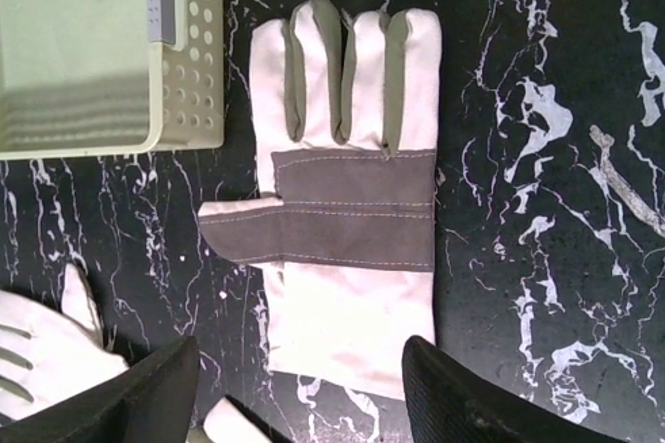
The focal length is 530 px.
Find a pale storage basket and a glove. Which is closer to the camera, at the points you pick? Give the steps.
Pale storage basket: pixel (84, 48), depth ~ 45.4 cm
Glove: pixel (337, 230), depth ~ 35.7 cm
Comparison: 35.7 < 45.4
Closer: glove
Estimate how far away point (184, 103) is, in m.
0.35
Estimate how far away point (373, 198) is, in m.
0.34
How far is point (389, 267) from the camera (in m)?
0.34
